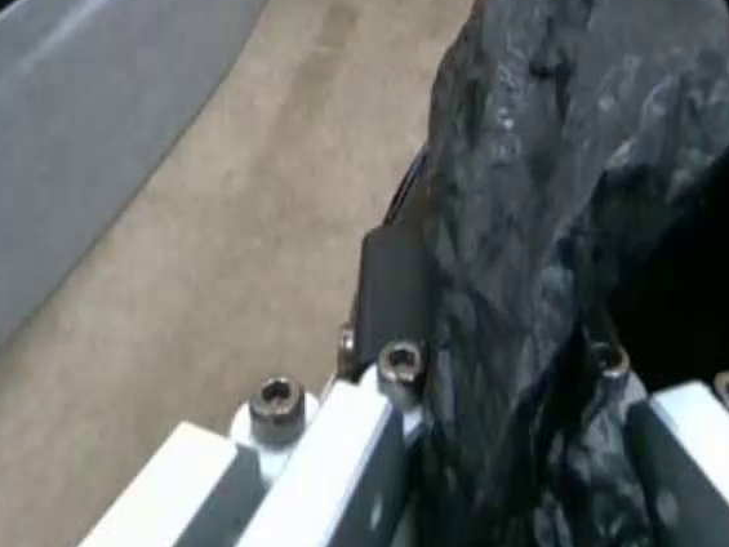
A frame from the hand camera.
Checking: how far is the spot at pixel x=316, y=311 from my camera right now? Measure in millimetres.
~602 millimetres.
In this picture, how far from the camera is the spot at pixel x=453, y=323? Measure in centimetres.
~10.2 centimetres.
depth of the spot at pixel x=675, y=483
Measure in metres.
~0.085 metres.
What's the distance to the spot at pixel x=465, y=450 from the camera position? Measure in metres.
~0.096 metres.
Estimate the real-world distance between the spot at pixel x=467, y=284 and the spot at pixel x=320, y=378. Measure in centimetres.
~47.3 centimetres.
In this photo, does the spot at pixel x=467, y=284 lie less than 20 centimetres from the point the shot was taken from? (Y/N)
Y.
